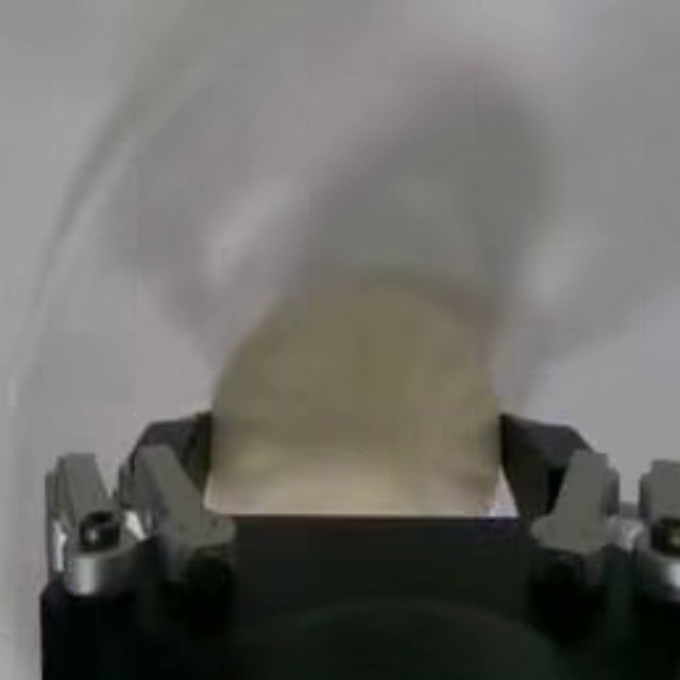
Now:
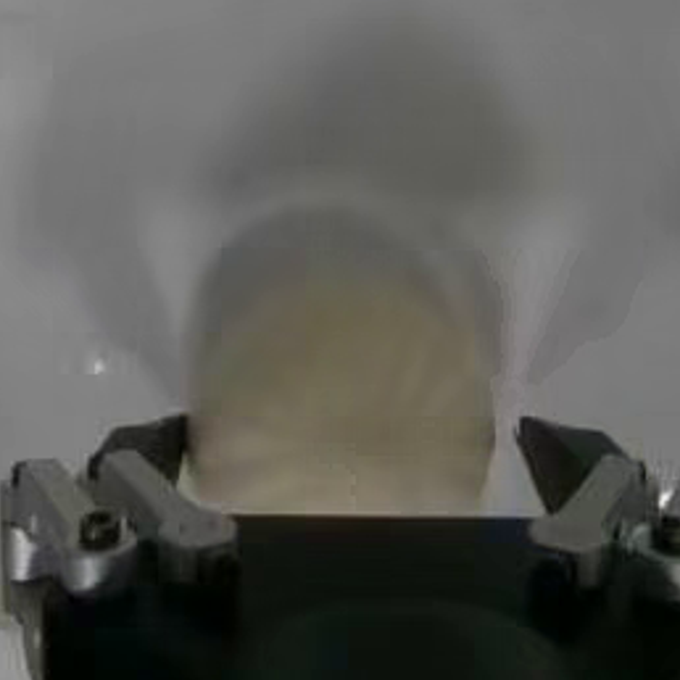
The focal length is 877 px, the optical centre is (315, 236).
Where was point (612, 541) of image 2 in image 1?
on the gripper
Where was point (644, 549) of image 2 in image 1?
on the gripper
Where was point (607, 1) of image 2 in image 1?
out of view
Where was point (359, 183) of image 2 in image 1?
hidden
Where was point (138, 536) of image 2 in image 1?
on the gripper
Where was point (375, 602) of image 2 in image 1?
on the gripper
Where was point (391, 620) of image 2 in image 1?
on the gripper
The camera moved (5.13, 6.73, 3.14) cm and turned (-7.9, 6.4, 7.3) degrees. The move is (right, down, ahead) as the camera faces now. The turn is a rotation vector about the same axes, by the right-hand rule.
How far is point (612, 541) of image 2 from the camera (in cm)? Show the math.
Same point in image 1: it moves with the camera, so can't triangulate
Depth ~ 15.6 cm
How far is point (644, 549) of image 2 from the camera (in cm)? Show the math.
Same point in image 1: it moves with the camera, so can't triangulate
Depth ~ 14.8 cm
